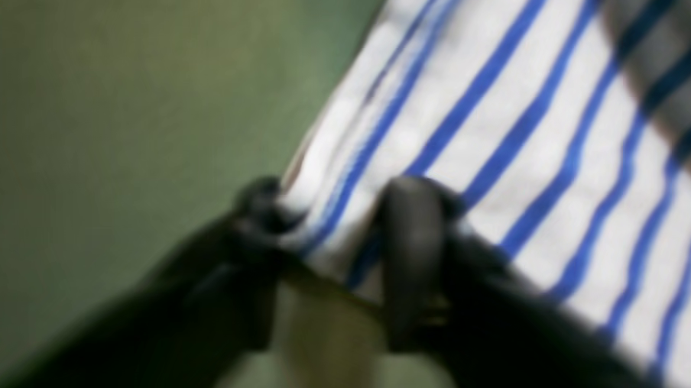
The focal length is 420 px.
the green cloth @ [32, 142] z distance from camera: 4.7 inches
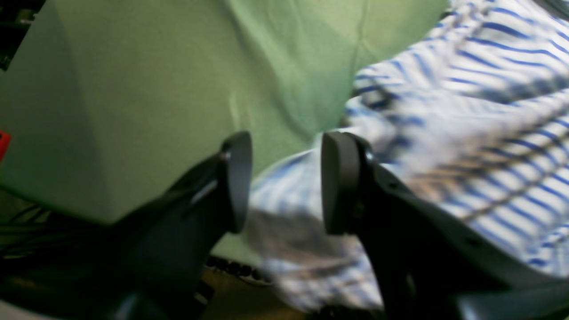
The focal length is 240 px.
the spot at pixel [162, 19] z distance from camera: 9.9 inches
